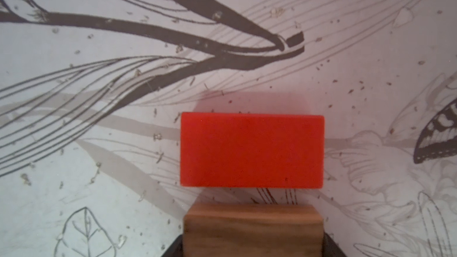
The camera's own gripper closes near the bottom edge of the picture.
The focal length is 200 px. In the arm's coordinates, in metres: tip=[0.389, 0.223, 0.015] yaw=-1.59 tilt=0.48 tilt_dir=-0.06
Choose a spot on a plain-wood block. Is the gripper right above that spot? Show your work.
Plain-wood block: pixel (252, 253)
Where the gripper would land: (253, 246)
Error right in the image ≈ -0.001 m
Error up in the image ≈ 0.004 m
Image right, in the arm's axes = (cos(yaw), sin(yaw)) = (cos(-1.59), sin(-1.59)) = (-0.019, -1.000)
Image up, in the arm's axes = (-sin(yaw), cos(yaw)) = (1.000, -0.019)
Move = error right · image right + error up · image up = -0.001 · (-0.019, -1.000) + 0.004 · (1.000, -0.019) = (0.004, 0.001) m
Target = tip + move = (0.389, 0.223) + (0.004, 0.001) = (0.393, 0.224) m
Distance to move = √(0.004² + 0.001²) = 0.004 m
Lined up (within 0.02 m)? 0.004 < 0.02, so yes
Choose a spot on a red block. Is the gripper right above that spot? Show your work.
Red block: pixel (252, 151)
Where the gripper would land: (253, 246)
Error right in the image ≈ -0.001 m
Error up in the image ≈ 0.043 m
Image right, in the arm's axes = (cos(yaw), sin(yaw)) = (cos(-1.59), sin(-1.59)) = (-0.019, -1.000)
Image up, in the arm's axes = (-sin(yaw), cos(yaw)) = (1.000, -0.019)
Move = error right · image right + error up · image up = -0.001 · (-0.019, -1.000) + 0.043 · (1.000, -0.019) = (0.043, 0.000) m
Target = tip + move = (0.389, 0.223) + (0.043, 0.000) = (0.432, 0.223) m
Distance to move = √(0.043² + 0.000²) = 0.043 m
Lined up (within 0.02 m)? 0.043 ≥ 0.02, so no
